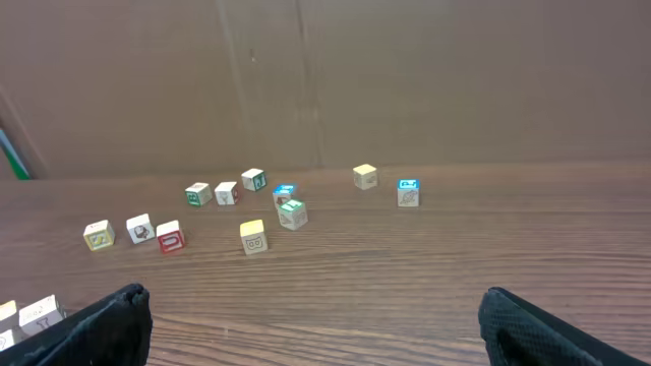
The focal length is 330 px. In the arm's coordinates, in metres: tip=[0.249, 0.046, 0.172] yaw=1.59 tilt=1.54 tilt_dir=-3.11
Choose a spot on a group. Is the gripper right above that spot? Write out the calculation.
Group: at (30, 312)
Going straight down, the gripper lands: below the picture
Offset right in the picture: about -0.328 m
Offset up in the picture: about 0.170 m
Picture right, in the arm's axes = (cos(yaw), sin(yaw)) = (cos(1.59), sin(1.59)) = (-0.019, 1.000)
Picture up, in the arm's axes = (-sin(yaw), cos(yaw)) = (-1.000, -0.019)
Move = offset right * picture right + offset up * picture up = -0.328 * (-0.019, 1.000) + 0.170 * (-1.000, -0.019) = (-0.164, -0.331) m
Target = tip + move = (0.249, 0.046) + (-0.164, -0.331) = (0.085, -0.285) m
Length of the move = sqrt((-0.164)^2 + (-0.331)^2) = 0.369 m
Lined up (within 0.02 m)? 0.369 >= 0.02, so no
